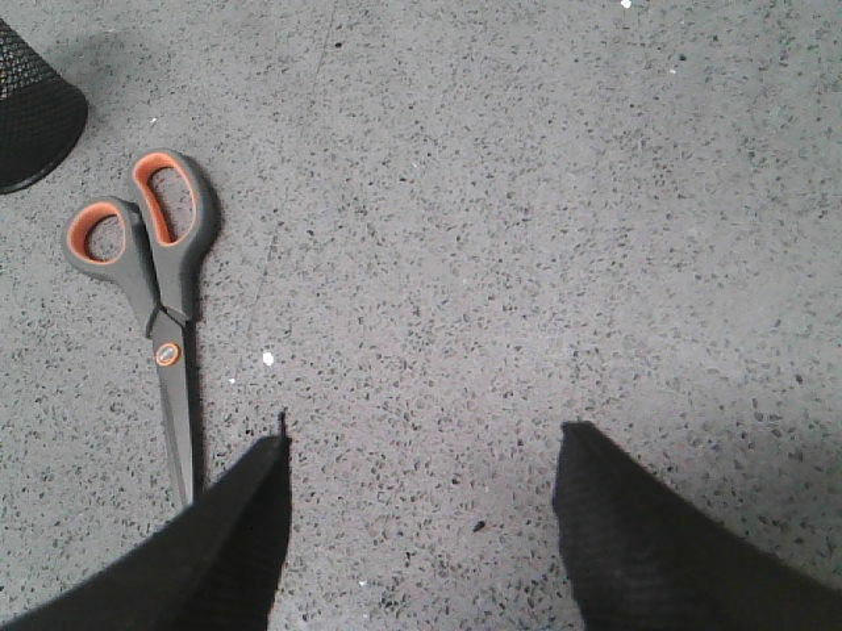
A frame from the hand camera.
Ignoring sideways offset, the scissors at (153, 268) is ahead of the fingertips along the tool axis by 19.6 cm.
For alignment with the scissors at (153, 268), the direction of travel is left.
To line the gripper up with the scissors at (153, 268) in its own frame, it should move 12.7 cm left and 2.2 cm down.
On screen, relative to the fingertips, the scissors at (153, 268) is higher.
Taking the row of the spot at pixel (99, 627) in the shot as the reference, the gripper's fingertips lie above it.
